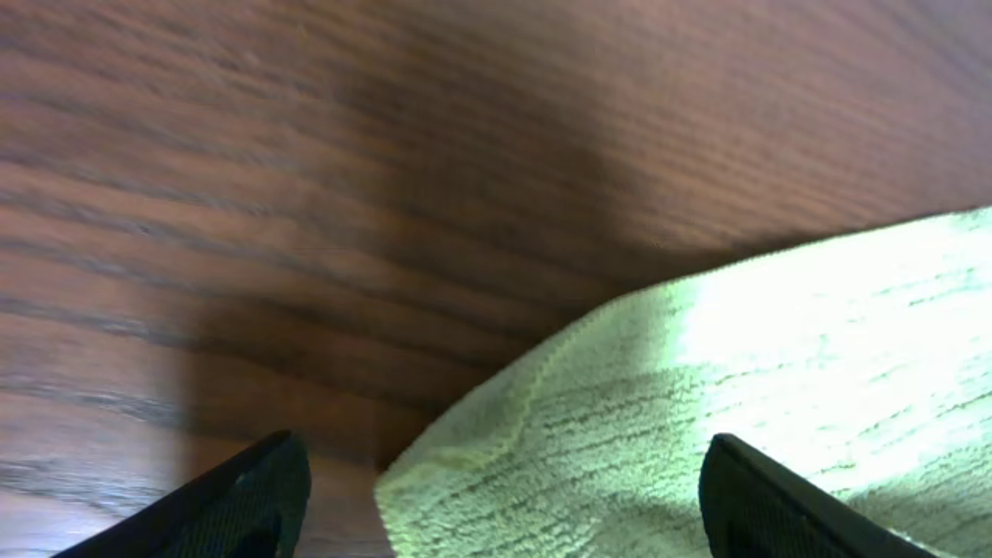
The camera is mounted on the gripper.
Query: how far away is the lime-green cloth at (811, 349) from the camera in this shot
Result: Close to 0.167m.
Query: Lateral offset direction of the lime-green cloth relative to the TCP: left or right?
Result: For the lime-green cloth, it's right.
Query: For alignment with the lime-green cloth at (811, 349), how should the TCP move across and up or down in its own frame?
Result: Move the gripper 0.105m to the right and 0.022m down.
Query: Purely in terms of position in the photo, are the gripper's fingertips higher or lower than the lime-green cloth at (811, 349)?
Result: The gripper's fingertips are lower in the photo.
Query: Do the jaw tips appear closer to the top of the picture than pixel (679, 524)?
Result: Yes.
